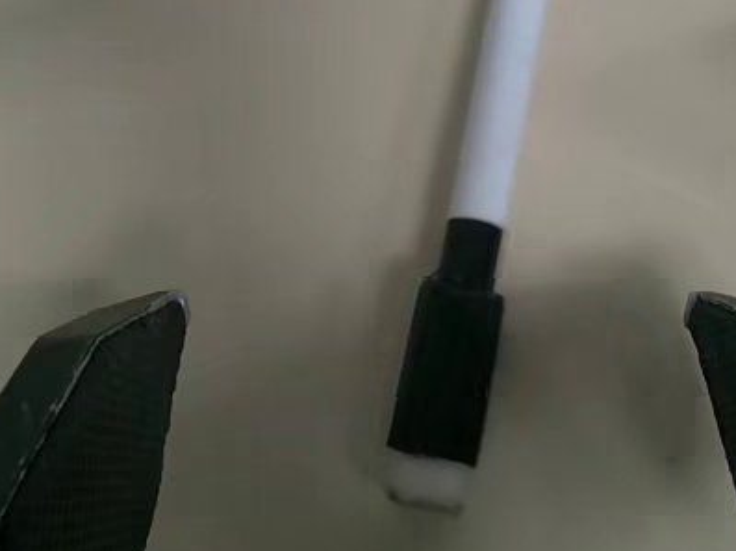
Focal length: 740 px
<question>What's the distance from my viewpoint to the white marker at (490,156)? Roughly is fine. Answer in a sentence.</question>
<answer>The camera is 11cm from the white marker at (490,156).</answer>
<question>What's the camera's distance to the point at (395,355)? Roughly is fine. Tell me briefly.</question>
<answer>About 12cm from the camera.</answer>
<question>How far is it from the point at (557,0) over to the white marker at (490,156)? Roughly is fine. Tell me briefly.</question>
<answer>Roughly 3cm.</answer>
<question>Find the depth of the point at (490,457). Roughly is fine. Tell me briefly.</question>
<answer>Roughly 11cm.</answer>
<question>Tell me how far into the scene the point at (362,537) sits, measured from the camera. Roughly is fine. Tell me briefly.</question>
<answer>Roughly 11cm.</answer>
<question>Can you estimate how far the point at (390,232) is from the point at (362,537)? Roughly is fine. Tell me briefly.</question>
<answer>5cm</answer>
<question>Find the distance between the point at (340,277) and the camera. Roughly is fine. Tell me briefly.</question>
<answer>Maybe 12cm.</answer>
